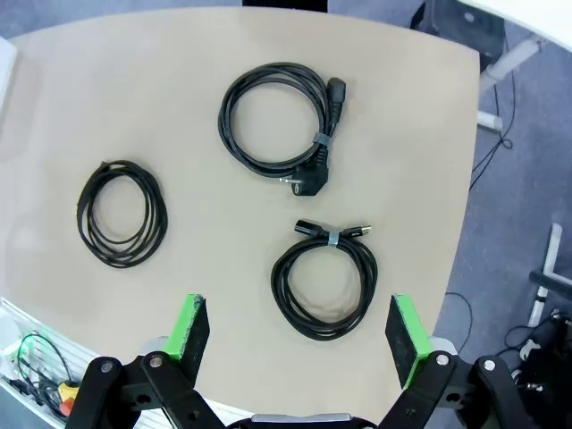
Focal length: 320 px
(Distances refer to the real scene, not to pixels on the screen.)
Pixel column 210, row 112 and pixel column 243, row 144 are 68 mm apart.
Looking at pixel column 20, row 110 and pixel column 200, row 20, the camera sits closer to pixel column 200, row 20.
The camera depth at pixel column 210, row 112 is 415 mm.
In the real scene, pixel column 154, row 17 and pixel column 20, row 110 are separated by 355 mm, point to point.
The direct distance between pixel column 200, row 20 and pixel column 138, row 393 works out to 491 mm.
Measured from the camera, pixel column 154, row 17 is 418 mm away.
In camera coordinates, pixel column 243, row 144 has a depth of 412 mm.
